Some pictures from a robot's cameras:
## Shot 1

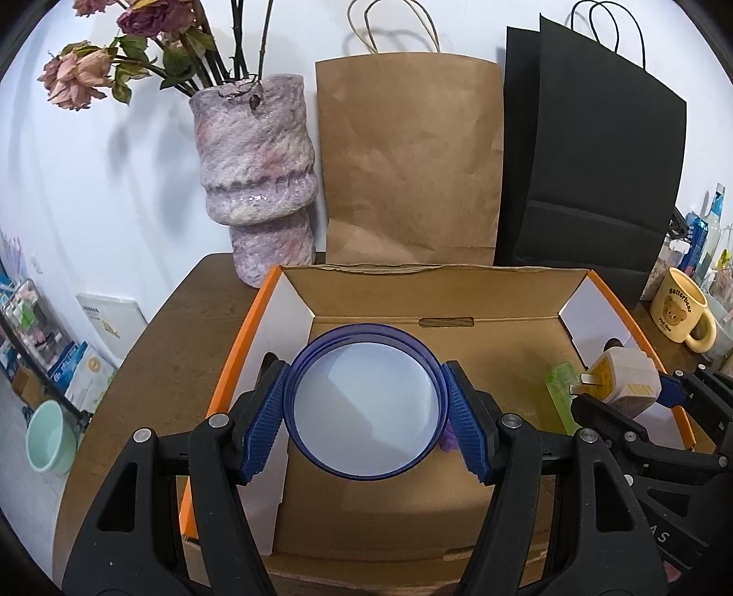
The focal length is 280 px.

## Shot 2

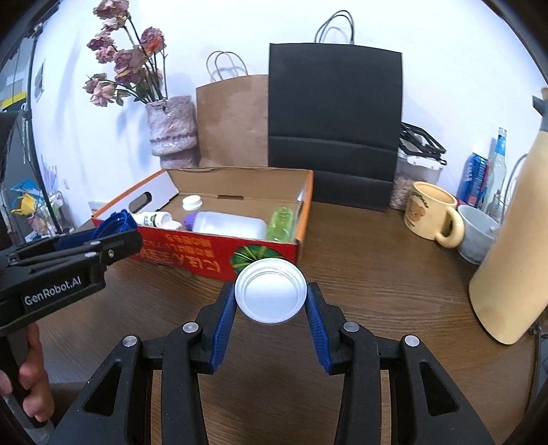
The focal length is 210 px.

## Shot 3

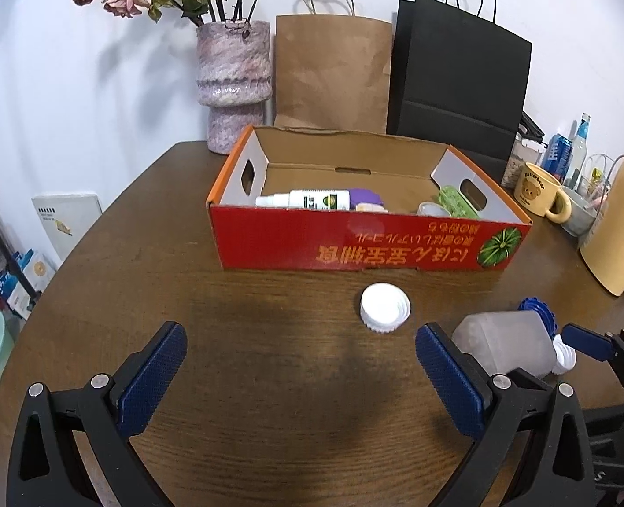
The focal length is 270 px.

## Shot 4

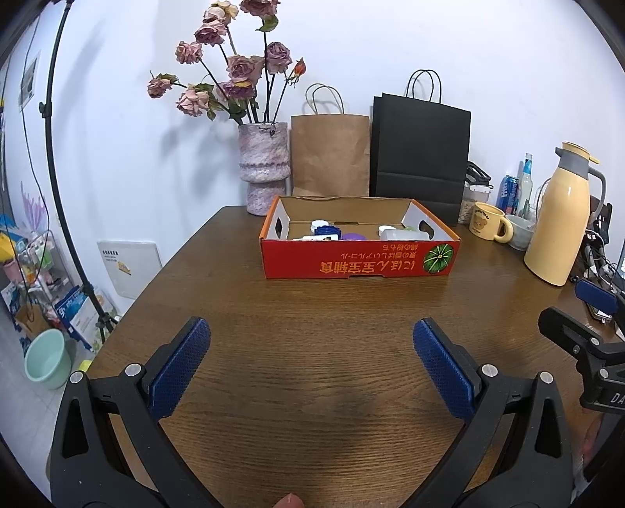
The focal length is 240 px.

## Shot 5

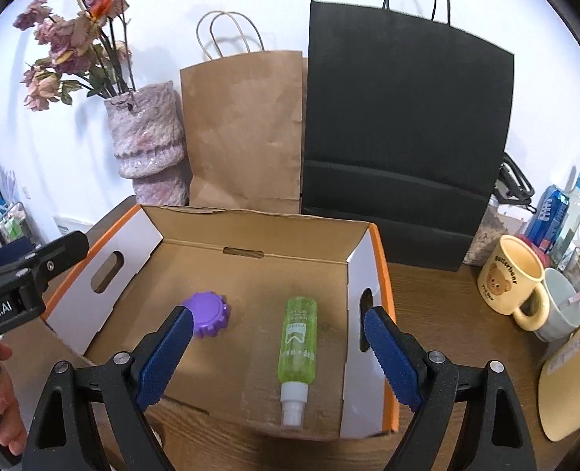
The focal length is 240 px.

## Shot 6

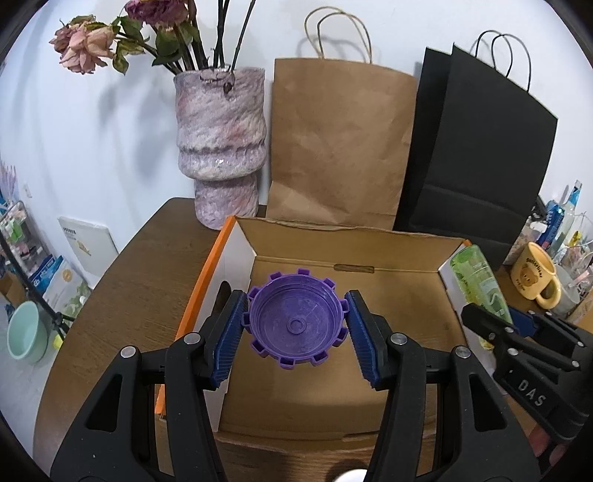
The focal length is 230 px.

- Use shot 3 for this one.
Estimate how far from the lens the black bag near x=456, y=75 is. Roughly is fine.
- 328 millimetres.
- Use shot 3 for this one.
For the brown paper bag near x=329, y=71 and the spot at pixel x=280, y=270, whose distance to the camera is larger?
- The brown paper bag near x=329, y=71.
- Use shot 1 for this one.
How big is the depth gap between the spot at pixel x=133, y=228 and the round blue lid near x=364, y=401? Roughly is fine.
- 303 millimetres.
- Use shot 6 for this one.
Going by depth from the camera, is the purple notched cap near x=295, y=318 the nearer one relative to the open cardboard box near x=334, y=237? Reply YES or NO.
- YES.
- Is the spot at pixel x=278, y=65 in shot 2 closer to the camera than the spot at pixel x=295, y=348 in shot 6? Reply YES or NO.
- NO.
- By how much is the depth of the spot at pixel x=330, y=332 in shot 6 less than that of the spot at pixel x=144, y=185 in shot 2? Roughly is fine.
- 262 millimetres.
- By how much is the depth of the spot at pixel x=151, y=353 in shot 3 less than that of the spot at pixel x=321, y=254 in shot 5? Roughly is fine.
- 231 millimetres.
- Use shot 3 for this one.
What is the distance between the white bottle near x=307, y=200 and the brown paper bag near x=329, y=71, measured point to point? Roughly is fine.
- 282 millimetres.
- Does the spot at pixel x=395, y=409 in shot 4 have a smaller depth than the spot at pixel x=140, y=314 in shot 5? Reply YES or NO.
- YES.
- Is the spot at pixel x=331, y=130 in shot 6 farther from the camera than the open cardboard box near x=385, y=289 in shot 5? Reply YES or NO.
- YES.
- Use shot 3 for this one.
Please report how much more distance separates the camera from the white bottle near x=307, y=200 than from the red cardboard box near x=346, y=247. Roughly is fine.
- 35 millimetres.
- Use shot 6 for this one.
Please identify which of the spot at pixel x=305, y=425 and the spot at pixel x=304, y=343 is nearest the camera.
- The spot at pixel x=304, y=343.
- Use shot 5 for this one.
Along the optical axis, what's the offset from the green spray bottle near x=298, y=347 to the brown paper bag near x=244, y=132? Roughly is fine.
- 124 millimetres.
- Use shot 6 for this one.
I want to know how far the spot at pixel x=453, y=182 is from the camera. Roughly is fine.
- 248 millimetres.
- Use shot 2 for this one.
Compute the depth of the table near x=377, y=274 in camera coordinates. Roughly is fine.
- 243 millimetres.
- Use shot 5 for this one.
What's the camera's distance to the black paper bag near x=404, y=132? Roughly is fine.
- 226 millimetres.
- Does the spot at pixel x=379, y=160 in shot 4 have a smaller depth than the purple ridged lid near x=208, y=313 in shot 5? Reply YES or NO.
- NO.
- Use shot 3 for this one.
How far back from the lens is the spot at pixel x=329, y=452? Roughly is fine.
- 133 millimetres.
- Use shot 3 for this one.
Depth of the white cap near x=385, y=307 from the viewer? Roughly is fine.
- 203 millimetres.
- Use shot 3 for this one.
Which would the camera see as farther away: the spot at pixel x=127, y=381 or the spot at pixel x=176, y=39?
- The spot at pixel x=176, y=39.
